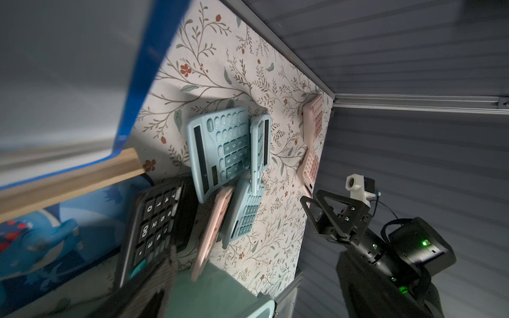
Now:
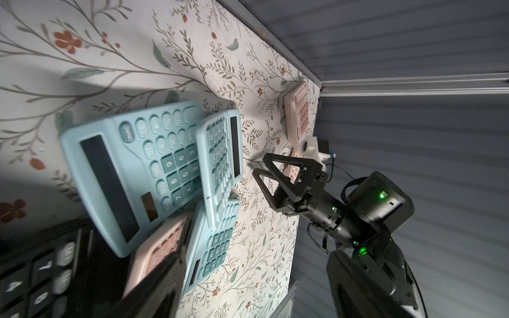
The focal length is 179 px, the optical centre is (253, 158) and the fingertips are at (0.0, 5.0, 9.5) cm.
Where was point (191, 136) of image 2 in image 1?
[240, 131]
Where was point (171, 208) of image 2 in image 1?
[225, 180]
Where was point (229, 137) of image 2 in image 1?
[263, 134]
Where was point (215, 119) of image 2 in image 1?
[260, 120]
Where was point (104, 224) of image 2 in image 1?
[198, 180]
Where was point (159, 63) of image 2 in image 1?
[226, 82]
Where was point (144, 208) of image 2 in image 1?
[212, 175]
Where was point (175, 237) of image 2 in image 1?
[227, 200]
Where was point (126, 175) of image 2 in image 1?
[206, 152]
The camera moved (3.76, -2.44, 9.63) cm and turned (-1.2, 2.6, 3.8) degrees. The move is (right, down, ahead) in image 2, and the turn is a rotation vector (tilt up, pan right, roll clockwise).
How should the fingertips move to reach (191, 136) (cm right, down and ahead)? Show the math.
In image 1: (240, 131)
Lens distortion: small
Without the rotation = (240, 131) rotated by (1.2, -2.6, -3.8) degrees = (230, 128)
Shift in x = 230 − 191 = 39 px
Pixels from centre = 230 − 253 = -23 px
Depth = (focal length × move right − pixels from centre × move ahead) / shift = (179 × 3.76 − (-23) × 9.63) / 39 = (673.04 − (-221.49)) / 39 = 894.53 / 39 = 22.9 cm
Right of the camera = (x − centre x) × depth / focal length = (191 − 253) × 22.9 / 179 = -7.9 cm
Down from the camera = (y − centre y) × depth / focal length = (136 − 158) × 22.9 / 179 = -2.8 cm
From the fingertips = (right, down, depth) − fingertips = (-7.9, -2.8, 22.9) − (0.0, 5.0, 9.5) = (-7.9, -7.8, 13.4) cm
Between the fingers? no
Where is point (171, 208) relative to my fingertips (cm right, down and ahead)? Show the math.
In image 1: (225, 180)
Lens distortion: small
Without the rotation = (225, 180) rotated by (1.2, -2.6, -3.8) degrees = (218, 178)
Shift in x = 218 − 171 = 47 px
Pixels from centre = 218 − 253 = -35 px
Depth = (focal length × move right − pixels from centre × move ahead) / shift = (179 × 3.76 − (-35) × 9.63) / 47 = (673.04 − (-337.05)) / 47 = 1010.09 / 47 = 21.5 cm
Right of the camera ≈ -9.9 cm
Down from the camera ≈ 5.7 cm
From the fingertips = (right, down, depth) − fingertips = (-9.9, 5.7, 21.5) − (0.0, 5.0, 9.5) = (-9.9, 0.7, 12.0) cm
Between the fingers? no
